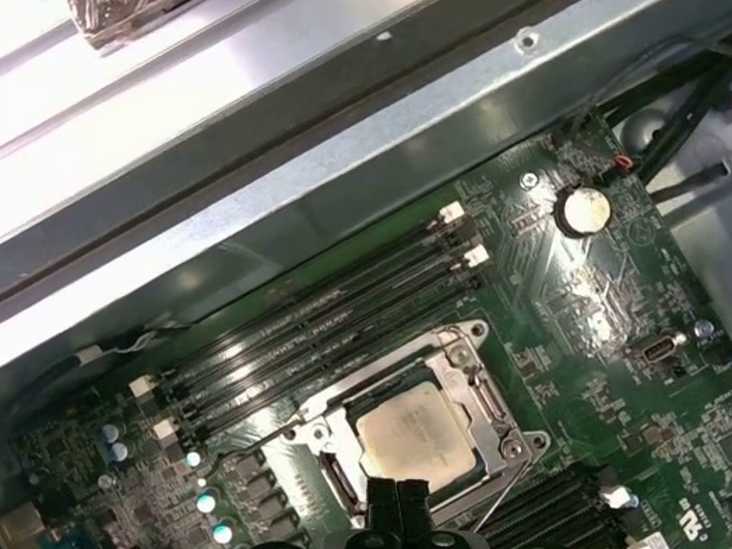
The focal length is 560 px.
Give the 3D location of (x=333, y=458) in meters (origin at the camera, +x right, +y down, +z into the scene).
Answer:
(-0.014, 0.080, 0.238)

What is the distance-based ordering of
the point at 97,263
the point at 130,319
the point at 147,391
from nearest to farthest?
the point at 97,263 → the point at 130,319 → the point at 147,391

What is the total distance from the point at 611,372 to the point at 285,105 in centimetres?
20.3

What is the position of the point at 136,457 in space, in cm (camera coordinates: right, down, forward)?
(-10.2, 8.1, 24.1)

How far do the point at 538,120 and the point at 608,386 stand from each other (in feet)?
0.39

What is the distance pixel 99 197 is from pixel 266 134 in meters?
0.03

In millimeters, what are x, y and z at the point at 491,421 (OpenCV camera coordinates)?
(53, 63, 235)

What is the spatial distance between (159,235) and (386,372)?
0.517 feet

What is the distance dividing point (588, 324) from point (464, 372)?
0.06 metres

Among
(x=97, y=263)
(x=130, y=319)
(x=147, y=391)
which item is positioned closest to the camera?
(x=97, y=263)

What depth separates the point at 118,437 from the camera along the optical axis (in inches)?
9.37

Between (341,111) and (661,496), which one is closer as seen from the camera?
(341,111)

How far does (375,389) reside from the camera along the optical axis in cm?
23.8

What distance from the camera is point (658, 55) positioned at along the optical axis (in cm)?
23.3

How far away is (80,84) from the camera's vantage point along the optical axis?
0.28 m

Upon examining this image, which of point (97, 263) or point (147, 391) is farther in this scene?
point (147, 391)

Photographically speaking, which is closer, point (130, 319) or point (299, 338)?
point (130, 319)

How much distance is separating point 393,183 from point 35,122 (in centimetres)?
19.6

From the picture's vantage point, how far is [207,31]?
10.92 inches

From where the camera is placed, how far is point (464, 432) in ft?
0.77

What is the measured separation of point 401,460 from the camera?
0.23 metres

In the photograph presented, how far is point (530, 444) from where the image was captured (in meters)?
0.24

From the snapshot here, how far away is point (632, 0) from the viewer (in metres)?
0.10
